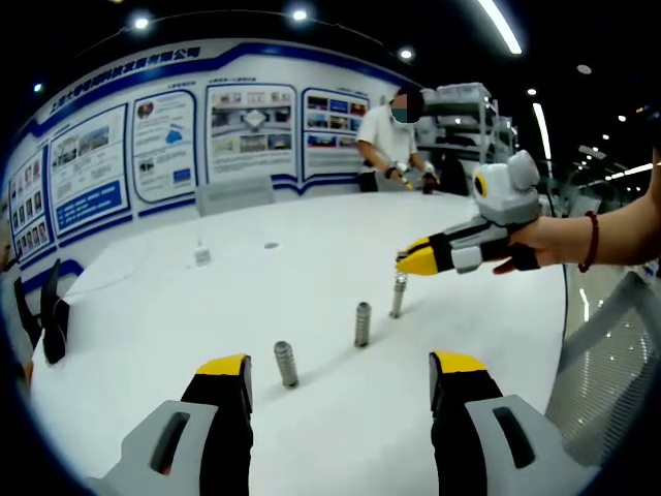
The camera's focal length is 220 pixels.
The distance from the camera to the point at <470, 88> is 1.53 m.
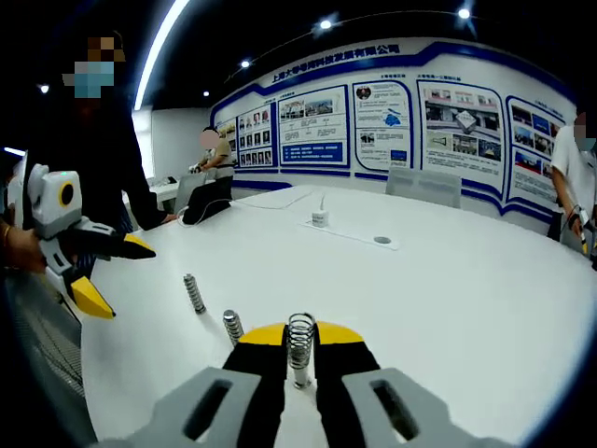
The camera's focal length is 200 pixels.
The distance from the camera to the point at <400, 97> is 1.51 m.
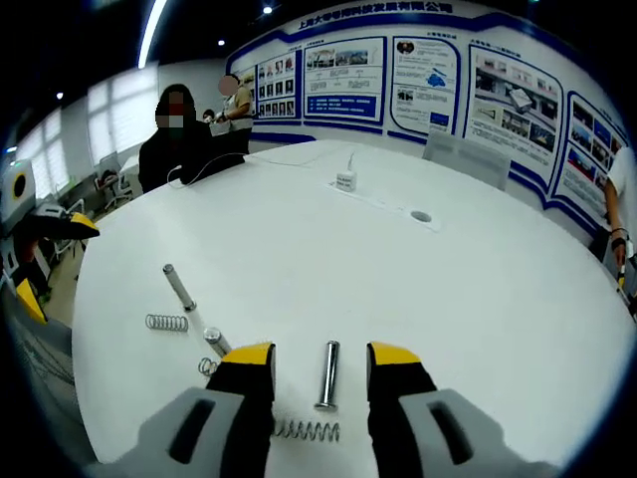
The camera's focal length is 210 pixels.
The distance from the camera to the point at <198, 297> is 0.20 m.
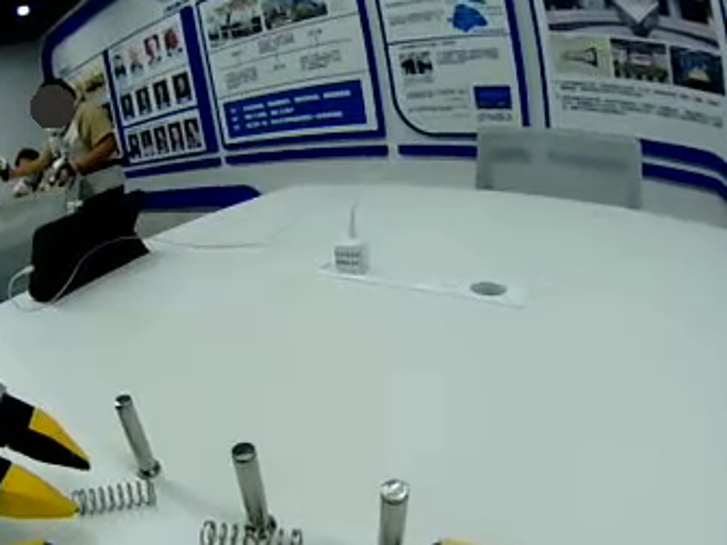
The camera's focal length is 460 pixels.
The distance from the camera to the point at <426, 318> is 0.44 m.
